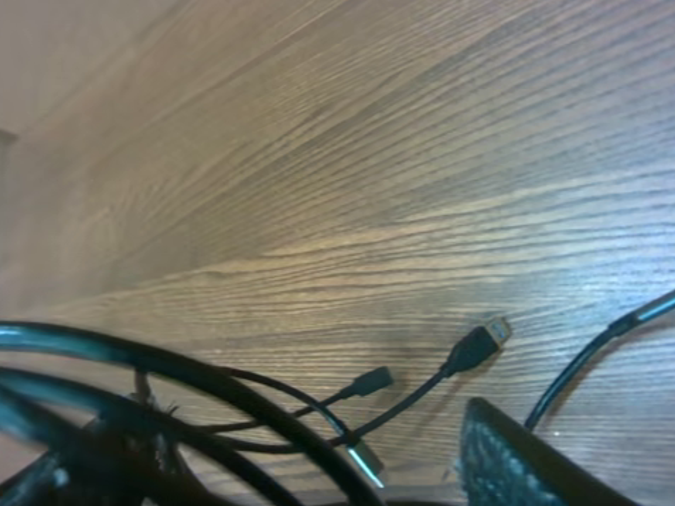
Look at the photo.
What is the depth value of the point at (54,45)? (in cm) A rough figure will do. Roughly 66 cm
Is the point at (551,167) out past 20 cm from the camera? Yes
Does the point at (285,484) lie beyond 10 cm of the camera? No
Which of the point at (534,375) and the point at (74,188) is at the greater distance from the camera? The point at (74,188)
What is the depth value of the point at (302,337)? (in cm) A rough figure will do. Roughly 37 cm
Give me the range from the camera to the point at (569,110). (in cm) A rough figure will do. Roughly 28 cm
